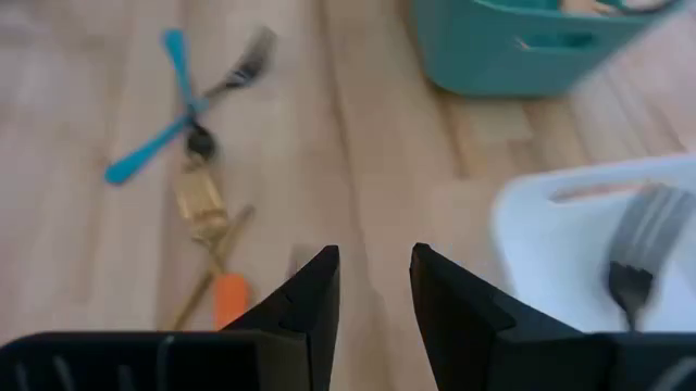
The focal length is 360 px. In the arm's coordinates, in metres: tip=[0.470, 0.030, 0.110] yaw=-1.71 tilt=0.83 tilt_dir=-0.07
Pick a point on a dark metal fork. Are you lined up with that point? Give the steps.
Dark metal fork: at (660, 207)
Where the gripper would land if lowered vertically: (376, 313)
Error right in the image ~ 0.145 m
Error up in the image ~ 0.042 m
Image right, in the arm's axes = (cos(yaw), sin(yaw)) = (cos(-1.71), sin(-1.71)) = (-0.139, -0.990)
Image up, in the arm's axes = (-sin(yaw), cos(yaw)) = (0.990, -0.139)
Move = error right * image right + error up * image up = 0.145 * (-0.139, -0.990) + 0.042 * (0.990, -0.139) = (0.021, -0.149) m
Goal = tip + move = (0.470, 0.030) + (0.021, -0.149) = (0.491, -0.119) m
Distance to move = sqrt(0.021**2 + (-0.149)**2) = 0.150 m
Lined up (within 0.02 m)? 0.150 >= 0.02, so no
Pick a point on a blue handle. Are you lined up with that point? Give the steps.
Blue handle: at (175, 42)
Where the gripper would land if lowered vertically: (376, 313)
Error right in the image ~ -0.172 m
Error up in the image ~ 0.233 m
Image right, in the arm's axes = (cos(yaw), sin(yaw)) = (cos(-1.71), sin(-1.71)) = (-0.139, -0.990)
Image up, in the arm's axes = (-sin(yaw), cos(yaw)) = (0.990, -0.139)
Move = error right * image right + error up * image up = -0.172 * (-0.139, -0.990) + 0.233 * (0.990, -0.139) = (0.255, 0.138) m
Goal = tip + move = (0.470, 0.030) + (0.255, 0.138) = (0.725, 0.168) m
Distance to move = sqrt(0.255**2 + 0.138**2) = 0.290 m
Lined up (within 0.02 m)? 0.290 >= 0.02, so no
